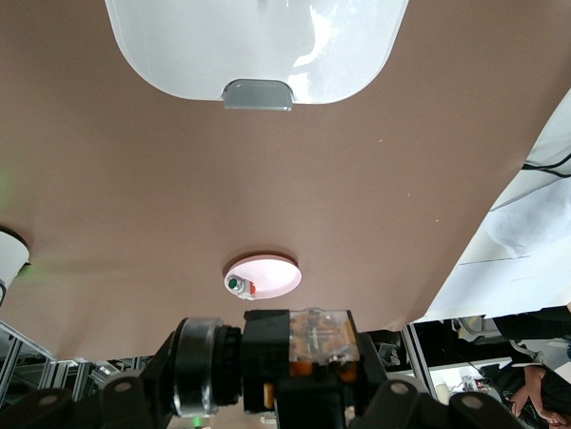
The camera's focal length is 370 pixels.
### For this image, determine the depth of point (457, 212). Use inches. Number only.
31.1

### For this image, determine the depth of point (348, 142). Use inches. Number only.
23.9

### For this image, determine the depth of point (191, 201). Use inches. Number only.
26.5

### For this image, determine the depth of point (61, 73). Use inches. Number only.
18.4

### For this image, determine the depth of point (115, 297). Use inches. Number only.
35.9

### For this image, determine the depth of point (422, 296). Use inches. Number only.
43.7

